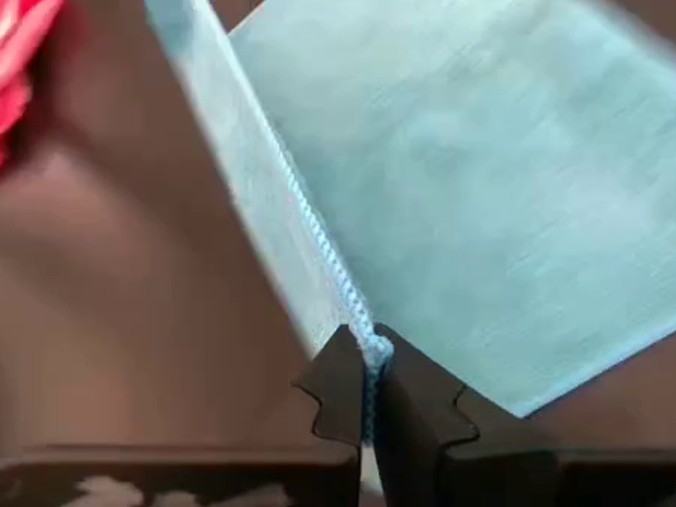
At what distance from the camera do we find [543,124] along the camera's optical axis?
0.673ft

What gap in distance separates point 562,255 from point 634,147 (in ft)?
0.162

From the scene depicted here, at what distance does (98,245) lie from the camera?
29.8cm

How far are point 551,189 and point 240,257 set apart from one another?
0.146 m

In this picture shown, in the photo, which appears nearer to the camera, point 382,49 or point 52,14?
point 382,49

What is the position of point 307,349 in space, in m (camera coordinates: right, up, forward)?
(-0.014, -0.042, 0.213)

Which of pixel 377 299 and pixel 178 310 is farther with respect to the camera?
pixel 178 310

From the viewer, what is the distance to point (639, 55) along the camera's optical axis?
0.199 m

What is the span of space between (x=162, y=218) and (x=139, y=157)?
0.057 m

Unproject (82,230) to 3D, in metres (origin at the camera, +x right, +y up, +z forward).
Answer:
(-0.168, 0.015, 0.311)

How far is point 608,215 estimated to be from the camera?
0.182m

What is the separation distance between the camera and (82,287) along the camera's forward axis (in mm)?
290

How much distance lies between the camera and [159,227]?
0.919 ft

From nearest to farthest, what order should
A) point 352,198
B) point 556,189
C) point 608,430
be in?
point 608,430, point 556,189, point 352,198

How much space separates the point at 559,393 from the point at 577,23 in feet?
0.511

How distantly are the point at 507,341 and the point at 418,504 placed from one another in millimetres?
124

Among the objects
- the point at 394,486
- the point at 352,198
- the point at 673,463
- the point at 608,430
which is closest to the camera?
the point at 673,463

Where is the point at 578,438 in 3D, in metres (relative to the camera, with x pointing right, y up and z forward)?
(0.079, -0.061, 0.162)

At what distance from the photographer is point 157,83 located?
0.331 meters

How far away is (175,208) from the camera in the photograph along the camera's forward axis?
28.0 centimetres

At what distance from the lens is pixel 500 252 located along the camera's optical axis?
0.194 metres

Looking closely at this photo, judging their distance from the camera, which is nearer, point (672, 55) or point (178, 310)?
point (672, 55)

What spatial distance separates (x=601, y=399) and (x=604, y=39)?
145 millimetres
